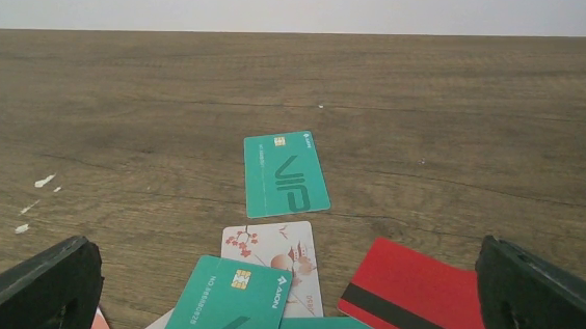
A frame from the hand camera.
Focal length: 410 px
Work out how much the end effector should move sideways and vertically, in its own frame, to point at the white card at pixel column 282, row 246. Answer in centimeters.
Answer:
Go 0.3 cm left and 9.7 cm down.
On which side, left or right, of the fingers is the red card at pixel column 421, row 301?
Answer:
Easy: right.
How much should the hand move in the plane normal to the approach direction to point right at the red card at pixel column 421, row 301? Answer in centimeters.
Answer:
The sideways and vertical offset from the gripper's axis to the red card at pixel column 421, row 301 is 6.8 cm right and 9.8 cm down.
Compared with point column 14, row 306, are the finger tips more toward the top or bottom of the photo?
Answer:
The finger tips are closer to the top edge than point column 14, row 306.
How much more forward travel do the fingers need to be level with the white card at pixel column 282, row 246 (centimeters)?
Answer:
Approx. 11.1 cm.
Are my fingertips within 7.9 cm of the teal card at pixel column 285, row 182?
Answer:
no
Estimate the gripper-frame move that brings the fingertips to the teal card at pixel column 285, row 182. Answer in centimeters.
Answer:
Shift 0.1 cm left, 8.9 cm down and 16.5 cm forward.
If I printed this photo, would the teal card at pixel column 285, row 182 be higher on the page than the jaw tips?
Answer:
Yes.
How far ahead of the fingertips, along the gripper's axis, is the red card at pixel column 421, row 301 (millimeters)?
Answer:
Something like 73 mm.
